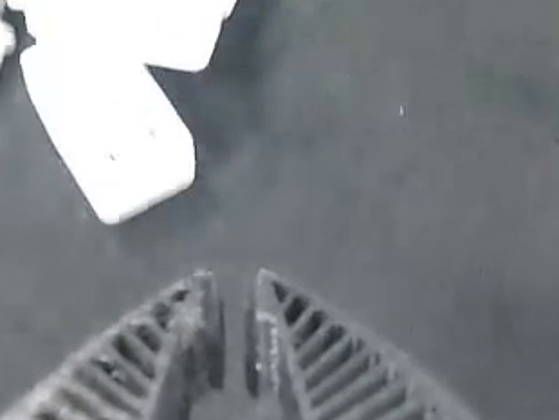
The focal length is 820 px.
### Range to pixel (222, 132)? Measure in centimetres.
22.8 cm.

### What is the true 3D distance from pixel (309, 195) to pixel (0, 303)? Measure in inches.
About 3.4 in apart.

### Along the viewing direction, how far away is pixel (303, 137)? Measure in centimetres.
That's 22.8 cm.

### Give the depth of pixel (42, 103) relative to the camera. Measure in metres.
0.218 m, roughly.

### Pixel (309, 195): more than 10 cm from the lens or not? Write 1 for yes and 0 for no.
1

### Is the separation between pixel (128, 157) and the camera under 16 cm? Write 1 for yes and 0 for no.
0

